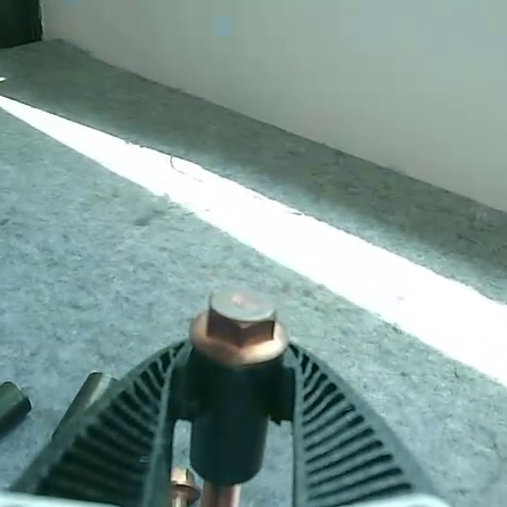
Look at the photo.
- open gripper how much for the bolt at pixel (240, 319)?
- 0.014 m
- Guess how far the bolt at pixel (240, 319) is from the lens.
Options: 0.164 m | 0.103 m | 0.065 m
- 0.103 m
